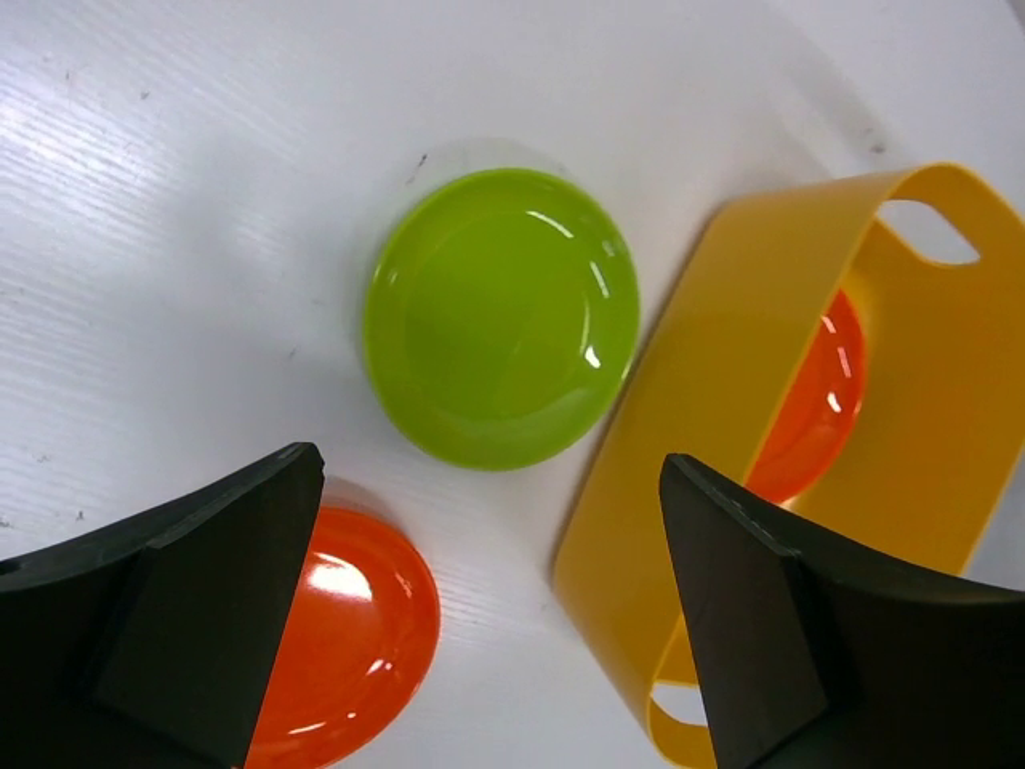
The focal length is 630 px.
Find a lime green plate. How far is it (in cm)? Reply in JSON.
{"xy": [500, 324], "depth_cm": 32.1}
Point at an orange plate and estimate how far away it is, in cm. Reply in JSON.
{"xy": [364, 617], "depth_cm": 32.7}
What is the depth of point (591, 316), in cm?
34.1
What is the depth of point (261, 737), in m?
0.316
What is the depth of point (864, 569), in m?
0.077
